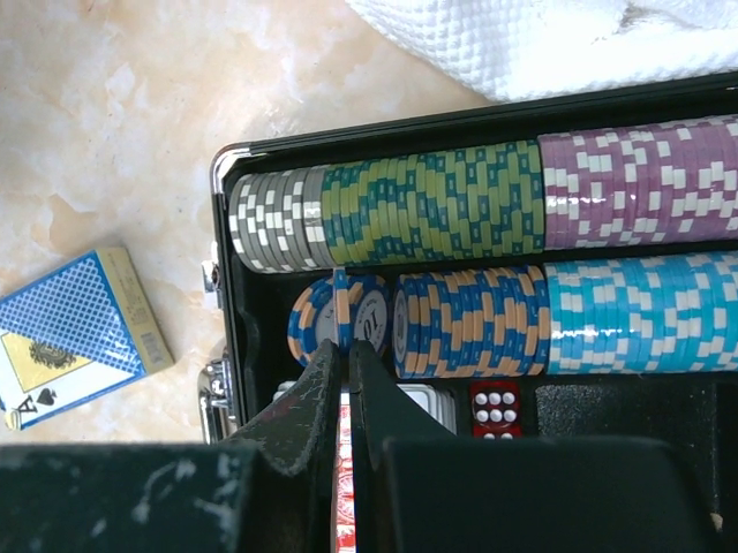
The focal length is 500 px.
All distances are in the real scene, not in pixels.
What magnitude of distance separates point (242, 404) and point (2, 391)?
141mm

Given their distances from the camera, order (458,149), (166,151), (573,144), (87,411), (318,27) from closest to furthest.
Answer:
(573,144) < (458,149) < (318,27) < (166,151) < (87,411)

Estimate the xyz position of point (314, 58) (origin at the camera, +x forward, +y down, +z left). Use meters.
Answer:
(0.219, -0.096, 0.024)

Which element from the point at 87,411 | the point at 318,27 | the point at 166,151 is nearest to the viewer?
the point at 318,27

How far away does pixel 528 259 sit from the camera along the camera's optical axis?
18.4 cm

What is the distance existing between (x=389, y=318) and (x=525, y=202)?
2.44 inches

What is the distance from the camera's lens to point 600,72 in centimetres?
16.5

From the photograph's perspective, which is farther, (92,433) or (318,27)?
(92,433)

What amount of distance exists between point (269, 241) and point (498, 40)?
0.106 m

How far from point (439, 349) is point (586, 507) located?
0.464 ft

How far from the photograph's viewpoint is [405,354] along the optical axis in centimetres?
17.6

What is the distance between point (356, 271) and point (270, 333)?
0.150ft

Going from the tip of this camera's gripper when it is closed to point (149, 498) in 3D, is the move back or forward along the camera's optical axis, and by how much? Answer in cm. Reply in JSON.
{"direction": "back", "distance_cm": 11.8}

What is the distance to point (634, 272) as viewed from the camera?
160 millimetres

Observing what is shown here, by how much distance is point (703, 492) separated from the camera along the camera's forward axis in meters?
0.192

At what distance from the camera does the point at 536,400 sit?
0.658ft

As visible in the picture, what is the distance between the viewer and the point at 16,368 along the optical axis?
245mm

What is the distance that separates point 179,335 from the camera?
24.7 cm

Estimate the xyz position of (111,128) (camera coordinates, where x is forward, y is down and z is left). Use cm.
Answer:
(24.5, -7.4, 12.8)

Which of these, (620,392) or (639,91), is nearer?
(639,91)

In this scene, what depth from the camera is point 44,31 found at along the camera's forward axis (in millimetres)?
249

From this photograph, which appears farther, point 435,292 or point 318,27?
point 318,27

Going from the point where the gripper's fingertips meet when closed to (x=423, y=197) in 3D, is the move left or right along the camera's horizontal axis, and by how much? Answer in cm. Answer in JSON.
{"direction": "right", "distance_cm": 2.4}

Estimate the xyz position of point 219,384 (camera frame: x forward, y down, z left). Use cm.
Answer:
(20.8, 4.5, 6.3)

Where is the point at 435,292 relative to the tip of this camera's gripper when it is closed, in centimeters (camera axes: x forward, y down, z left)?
(2.7, -1.6, -2.9)

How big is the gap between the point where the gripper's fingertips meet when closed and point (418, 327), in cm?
3.3

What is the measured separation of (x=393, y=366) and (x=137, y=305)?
0.134m
